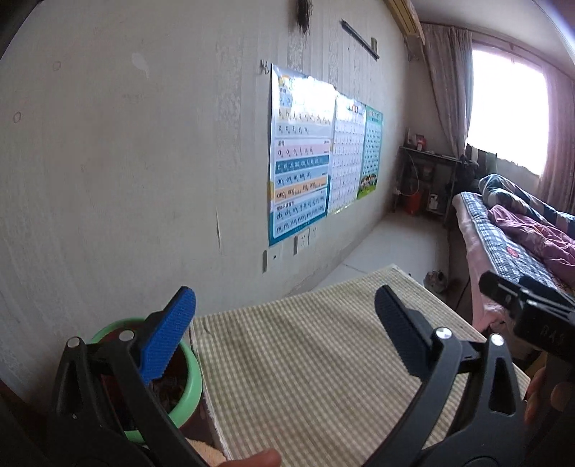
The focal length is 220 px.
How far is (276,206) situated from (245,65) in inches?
17.37

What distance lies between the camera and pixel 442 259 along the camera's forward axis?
4.425ft

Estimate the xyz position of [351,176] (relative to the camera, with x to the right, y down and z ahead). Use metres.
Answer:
(0.348, -0.268, 1.127)

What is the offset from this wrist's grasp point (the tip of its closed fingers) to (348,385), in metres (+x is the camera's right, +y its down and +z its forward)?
(0.095, 0.208, 0.136)

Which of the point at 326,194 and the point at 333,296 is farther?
the point at 326,194

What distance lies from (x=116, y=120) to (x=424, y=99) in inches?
108.97

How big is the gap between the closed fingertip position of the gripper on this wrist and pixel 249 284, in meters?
0.623

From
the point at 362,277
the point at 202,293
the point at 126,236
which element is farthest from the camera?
the point at 202,293

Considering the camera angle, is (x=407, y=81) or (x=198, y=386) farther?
(x=407, y=81)

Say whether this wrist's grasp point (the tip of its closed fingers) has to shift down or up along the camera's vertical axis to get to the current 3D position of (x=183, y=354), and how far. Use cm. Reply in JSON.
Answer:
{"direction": "down", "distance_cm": 16.0}

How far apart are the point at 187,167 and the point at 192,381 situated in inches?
16.03

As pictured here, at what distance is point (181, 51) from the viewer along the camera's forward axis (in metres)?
0.308

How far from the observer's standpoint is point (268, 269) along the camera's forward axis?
2.574 feet

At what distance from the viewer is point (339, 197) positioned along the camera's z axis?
42.52 inches

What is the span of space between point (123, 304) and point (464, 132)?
2876 millimetres

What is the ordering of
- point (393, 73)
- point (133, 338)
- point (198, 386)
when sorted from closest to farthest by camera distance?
point (133, 338), point (198, 386), point (393, 73)

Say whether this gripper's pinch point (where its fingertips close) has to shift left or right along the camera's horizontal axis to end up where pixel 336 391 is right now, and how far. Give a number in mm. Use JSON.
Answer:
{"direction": "right", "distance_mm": 76}

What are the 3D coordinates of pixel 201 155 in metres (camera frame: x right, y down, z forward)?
(-0.190, -0.161, 0.451)

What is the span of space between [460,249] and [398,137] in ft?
3.862

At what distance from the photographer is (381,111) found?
126.7 cm

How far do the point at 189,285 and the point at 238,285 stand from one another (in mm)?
182

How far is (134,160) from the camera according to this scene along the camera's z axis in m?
0.334

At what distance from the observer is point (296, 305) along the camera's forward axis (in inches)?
17.04

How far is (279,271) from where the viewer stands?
33.11 inches

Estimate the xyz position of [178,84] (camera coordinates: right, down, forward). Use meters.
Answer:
(-0.219, -0.290, 0.341)

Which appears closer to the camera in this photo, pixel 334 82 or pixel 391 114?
pixel 334 82

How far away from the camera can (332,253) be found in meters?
1.205
